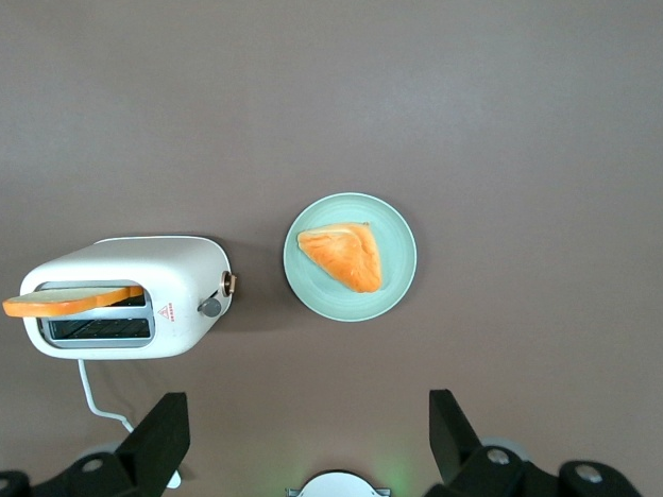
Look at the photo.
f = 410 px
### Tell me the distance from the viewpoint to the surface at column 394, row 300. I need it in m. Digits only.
0.628

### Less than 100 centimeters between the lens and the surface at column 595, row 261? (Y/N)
Y

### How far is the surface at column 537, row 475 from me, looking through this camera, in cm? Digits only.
9.6

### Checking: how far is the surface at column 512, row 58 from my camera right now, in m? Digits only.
0.564

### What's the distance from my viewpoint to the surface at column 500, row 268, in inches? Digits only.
24.8

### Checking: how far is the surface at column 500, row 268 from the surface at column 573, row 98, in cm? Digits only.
26.5

